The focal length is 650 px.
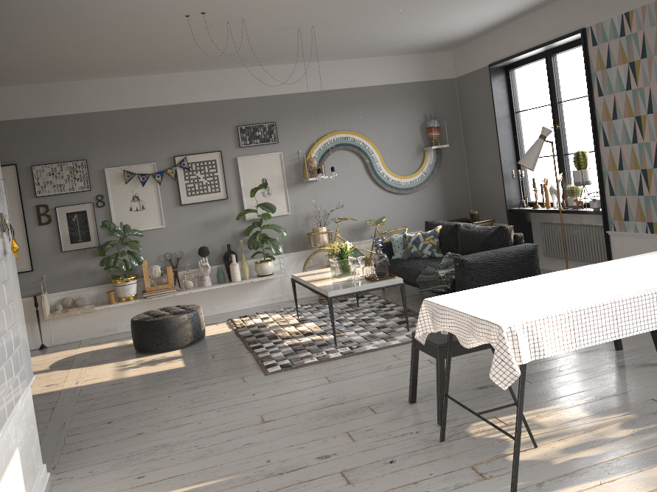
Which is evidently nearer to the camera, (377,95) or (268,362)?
(268,362)

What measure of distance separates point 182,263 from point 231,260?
1.99ft

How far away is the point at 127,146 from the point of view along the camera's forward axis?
25.5 ft

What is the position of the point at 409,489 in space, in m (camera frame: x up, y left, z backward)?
(-1.15, -0.39, -3.17)

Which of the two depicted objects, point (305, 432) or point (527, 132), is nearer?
point (305, 432)

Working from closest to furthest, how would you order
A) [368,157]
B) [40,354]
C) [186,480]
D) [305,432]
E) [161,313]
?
1. [186,480]
2. [305,432]
3. [161,313]
4. [40,354]
5. [368,157]

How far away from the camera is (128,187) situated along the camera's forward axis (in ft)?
25.6

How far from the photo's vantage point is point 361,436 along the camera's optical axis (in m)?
3.86

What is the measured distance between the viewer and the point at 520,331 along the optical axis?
2.85m

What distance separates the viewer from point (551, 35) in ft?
22.2

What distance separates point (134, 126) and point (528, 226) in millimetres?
5026

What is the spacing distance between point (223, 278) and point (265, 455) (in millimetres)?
4381

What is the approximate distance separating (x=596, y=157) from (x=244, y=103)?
13.8 ft

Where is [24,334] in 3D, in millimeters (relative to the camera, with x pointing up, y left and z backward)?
(-501, 1726, -3799)

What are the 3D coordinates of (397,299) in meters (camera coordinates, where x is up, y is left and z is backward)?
(-0.61, -0.79, -7.54)

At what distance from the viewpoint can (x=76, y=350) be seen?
23.7 feet

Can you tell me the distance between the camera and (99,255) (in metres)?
7.71

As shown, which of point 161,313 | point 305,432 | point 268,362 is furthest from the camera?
point 161,313

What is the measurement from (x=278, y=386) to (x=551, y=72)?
4694 mm

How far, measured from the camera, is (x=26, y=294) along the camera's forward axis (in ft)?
24.9

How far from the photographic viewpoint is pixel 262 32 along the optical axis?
630cm

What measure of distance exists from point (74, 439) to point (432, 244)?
4.41 metres

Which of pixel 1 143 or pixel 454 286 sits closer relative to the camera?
pixel 454 286
